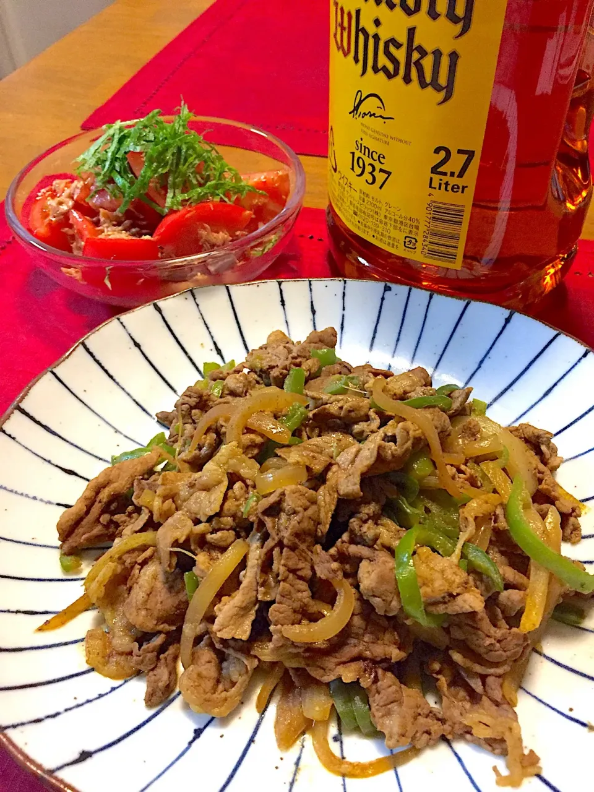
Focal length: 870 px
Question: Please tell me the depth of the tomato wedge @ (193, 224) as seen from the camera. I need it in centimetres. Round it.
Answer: Its depth is about 42 centimetres.

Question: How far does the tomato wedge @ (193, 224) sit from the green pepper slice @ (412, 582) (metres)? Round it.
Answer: Best guess: 0.23 metres.

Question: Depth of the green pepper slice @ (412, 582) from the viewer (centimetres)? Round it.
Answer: Somewhere near 26 centimetres.

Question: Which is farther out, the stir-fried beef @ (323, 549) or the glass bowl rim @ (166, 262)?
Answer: It would be the glass bowl rim.

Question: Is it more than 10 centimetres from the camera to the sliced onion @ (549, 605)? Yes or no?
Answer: yes

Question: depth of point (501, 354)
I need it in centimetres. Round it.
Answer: I'd say 35 centimetres.

